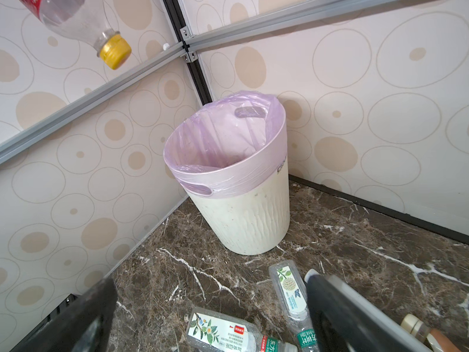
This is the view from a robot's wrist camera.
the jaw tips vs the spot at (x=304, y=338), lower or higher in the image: higher
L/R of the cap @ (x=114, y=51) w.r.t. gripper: left
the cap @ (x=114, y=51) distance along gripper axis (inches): 6
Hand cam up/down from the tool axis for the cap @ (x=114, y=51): up
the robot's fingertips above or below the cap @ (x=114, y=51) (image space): below
